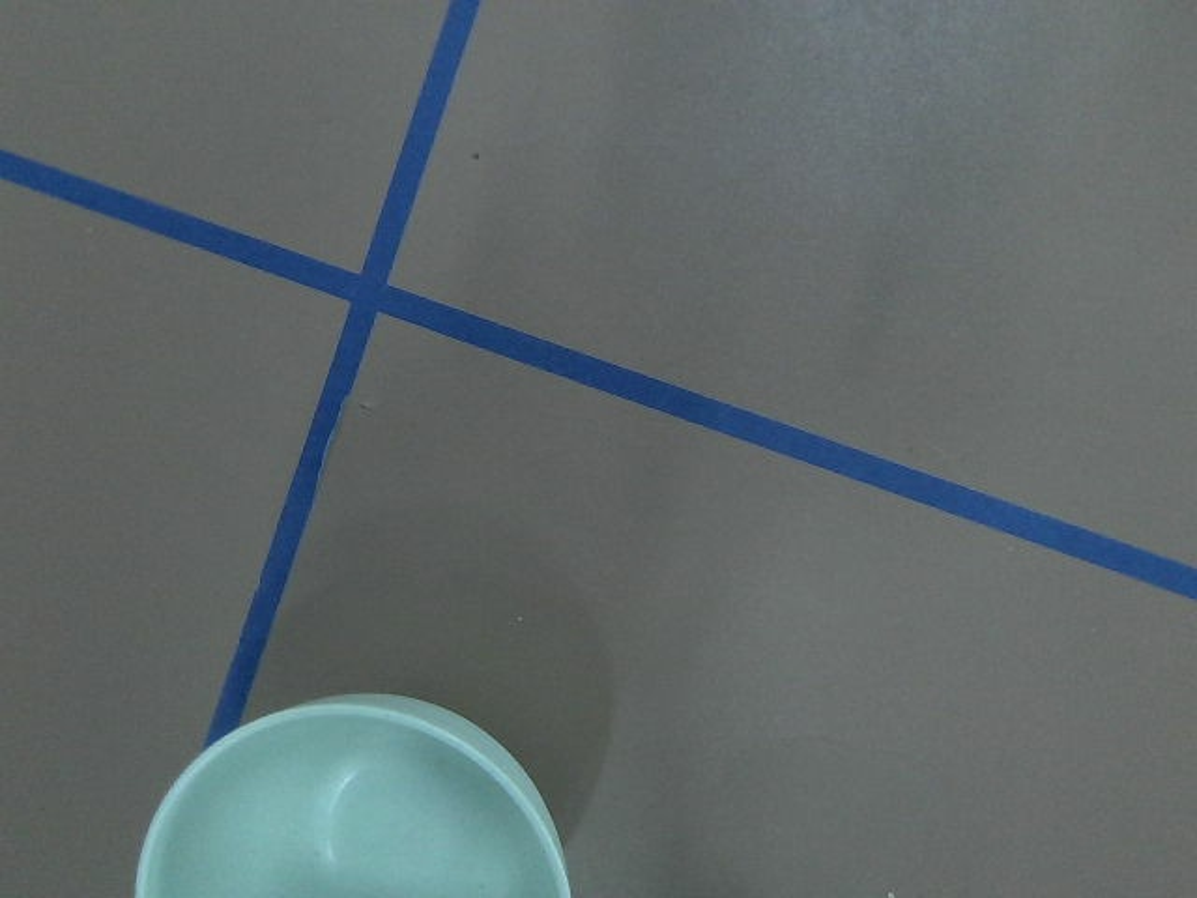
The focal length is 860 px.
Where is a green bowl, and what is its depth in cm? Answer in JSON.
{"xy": [350, 796], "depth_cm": 29.9}
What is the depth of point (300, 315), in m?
0.30
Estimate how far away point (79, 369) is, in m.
0.31
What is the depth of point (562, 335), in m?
0.30
